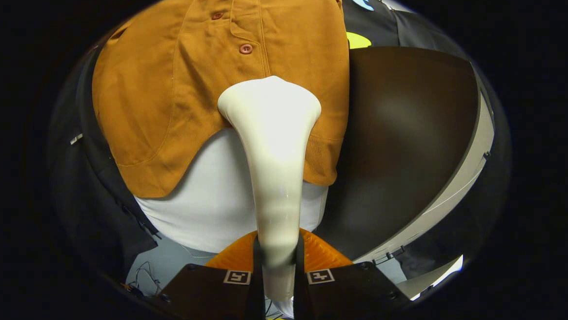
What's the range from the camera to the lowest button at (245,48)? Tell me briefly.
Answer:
Close to 12.7 centimeters.
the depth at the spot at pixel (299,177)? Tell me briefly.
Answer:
Around 11.9 centimeters.
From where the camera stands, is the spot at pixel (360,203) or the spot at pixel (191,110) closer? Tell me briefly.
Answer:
The spot at pixel (191,110), by the look of it.
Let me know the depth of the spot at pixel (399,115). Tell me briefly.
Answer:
10.7 centimeters, roughly.
